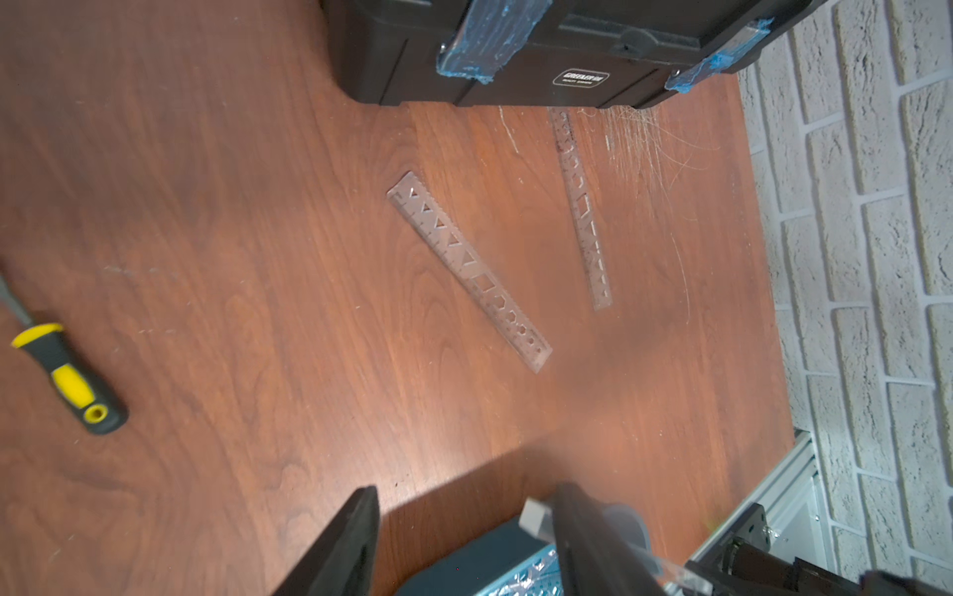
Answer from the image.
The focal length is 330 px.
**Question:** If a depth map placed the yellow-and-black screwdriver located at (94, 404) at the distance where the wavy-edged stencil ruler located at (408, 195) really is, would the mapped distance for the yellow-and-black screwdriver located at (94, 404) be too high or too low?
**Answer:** Too high.

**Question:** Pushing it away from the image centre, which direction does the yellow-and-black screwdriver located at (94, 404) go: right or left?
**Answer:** Left.

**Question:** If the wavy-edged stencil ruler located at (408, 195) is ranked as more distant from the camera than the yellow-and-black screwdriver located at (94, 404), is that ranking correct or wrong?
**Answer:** Correct.

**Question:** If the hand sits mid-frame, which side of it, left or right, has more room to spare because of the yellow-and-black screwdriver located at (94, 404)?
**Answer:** Right.

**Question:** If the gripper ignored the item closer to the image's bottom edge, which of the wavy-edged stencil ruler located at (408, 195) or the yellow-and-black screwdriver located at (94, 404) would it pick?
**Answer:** The wavy-edged stencil ruler.

